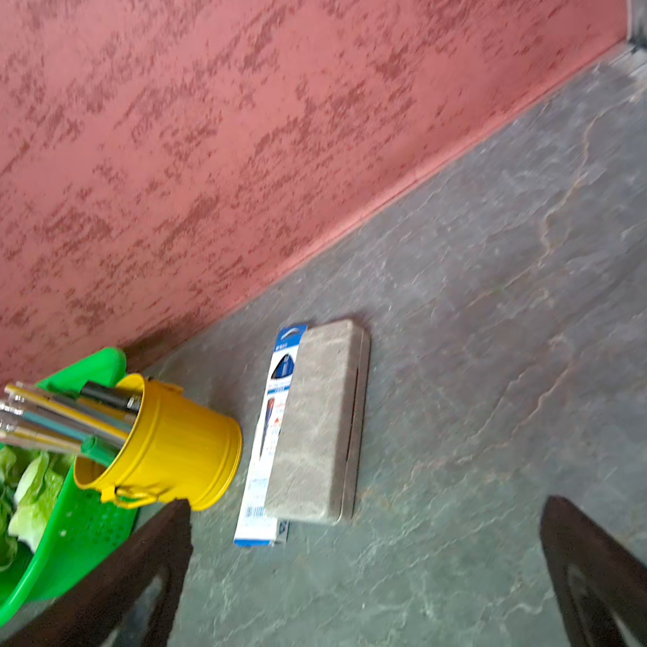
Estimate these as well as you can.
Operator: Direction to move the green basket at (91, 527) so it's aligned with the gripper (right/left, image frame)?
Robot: right
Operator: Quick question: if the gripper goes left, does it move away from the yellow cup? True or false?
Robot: False
